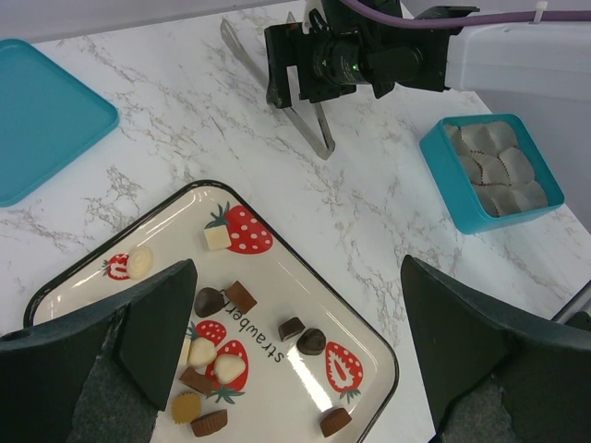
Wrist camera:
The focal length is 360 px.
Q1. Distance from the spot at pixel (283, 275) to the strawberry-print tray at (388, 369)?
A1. approximately 17.0 cm

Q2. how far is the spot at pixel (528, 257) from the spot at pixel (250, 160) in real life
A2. approximately 47.2 cm

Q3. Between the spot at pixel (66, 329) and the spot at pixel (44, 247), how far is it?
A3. approximately 39.3 cm

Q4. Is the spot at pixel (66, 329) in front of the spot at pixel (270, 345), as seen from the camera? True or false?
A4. true

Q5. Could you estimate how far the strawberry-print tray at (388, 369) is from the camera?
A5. approximately 43.6 cm

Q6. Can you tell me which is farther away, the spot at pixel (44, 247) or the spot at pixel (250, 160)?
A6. the spot at pixel (250, 160)

